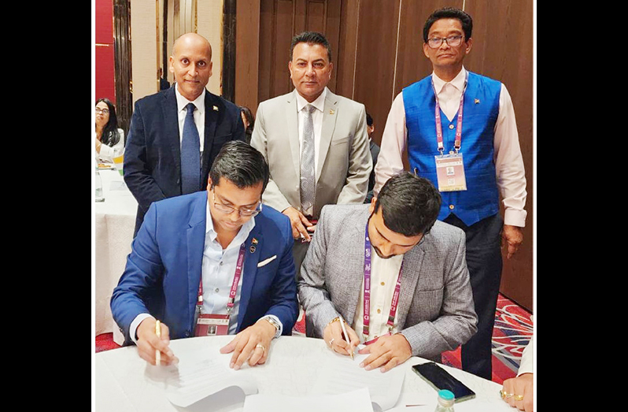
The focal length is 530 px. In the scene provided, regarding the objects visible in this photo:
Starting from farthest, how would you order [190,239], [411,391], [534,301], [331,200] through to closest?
1. [331,200]
2. [190,239]
3. [411,391]
4. [534,301]

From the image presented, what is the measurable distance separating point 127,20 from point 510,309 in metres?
1.35

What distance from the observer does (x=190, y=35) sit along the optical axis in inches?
67.4

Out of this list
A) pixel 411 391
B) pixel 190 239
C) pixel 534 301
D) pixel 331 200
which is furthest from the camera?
pixel 331 200

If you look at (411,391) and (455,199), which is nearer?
(411,391)

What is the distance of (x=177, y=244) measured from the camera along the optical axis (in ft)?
4.96

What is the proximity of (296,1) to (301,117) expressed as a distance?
0.58 metres

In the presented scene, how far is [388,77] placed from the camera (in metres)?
1.79

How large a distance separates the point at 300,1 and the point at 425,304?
4.41 ft

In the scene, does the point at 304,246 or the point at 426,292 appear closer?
the point at 426,292

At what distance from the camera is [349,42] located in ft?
6.37

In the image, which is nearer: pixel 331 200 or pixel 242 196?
pixel 242 196

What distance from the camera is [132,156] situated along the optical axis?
1.75 meters

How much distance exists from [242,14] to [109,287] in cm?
112

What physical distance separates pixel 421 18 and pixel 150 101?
2.96 feet

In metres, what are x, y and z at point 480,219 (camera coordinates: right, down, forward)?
(0.53, 0.04, 1.68)

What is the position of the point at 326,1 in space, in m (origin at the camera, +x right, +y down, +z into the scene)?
(0.05, -0.78, 2.02)

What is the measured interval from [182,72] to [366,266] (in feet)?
2.74

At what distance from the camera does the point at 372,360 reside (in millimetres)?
1361

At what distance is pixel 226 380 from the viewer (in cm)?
124

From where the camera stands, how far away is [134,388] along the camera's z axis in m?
1.20

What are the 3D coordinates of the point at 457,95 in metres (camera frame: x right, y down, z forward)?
(0.43, -0.33, 1.57)

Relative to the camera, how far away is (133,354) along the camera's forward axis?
1327mm
